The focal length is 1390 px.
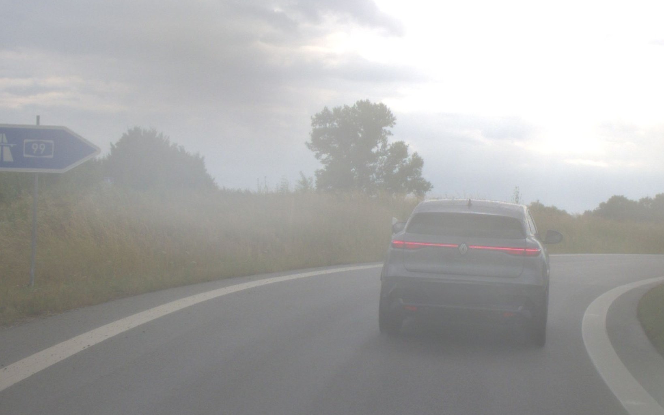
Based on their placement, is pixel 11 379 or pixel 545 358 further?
pixel 545 358

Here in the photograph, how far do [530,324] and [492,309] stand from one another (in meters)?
0.40

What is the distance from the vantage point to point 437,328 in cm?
1356

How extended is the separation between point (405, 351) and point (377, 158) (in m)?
1.89

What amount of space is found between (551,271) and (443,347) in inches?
50.3

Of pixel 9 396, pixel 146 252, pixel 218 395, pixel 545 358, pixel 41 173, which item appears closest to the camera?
pixel 9 396

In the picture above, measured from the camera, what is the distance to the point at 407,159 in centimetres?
1378

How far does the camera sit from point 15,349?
1192 centimetres

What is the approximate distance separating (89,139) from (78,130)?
0.22 m

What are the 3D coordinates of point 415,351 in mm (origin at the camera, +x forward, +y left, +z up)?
(13588, -813, -1402)

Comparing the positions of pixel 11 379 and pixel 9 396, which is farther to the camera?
pixel 11 379

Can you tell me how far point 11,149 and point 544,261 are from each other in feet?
38.2

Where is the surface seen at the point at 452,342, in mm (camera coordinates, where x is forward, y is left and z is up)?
(13542, -1173, -1311)

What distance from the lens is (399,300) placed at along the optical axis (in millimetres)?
13587

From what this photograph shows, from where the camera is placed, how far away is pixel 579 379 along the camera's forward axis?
13269mm

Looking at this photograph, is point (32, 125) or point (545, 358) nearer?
point (545, 358)

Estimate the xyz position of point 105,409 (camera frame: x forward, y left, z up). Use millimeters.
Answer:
(9258, 1504, -1332)

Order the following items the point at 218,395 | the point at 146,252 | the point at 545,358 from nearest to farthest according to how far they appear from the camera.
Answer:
the point at 218,395
the point at 545,358
the point at 146,252

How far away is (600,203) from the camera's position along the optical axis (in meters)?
13.4

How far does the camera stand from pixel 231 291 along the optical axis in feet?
63.1

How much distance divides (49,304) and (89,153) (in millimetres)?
6916

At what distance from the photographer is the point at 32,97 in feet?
74.8

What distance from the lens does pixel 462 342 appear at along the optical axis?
13.5 metres
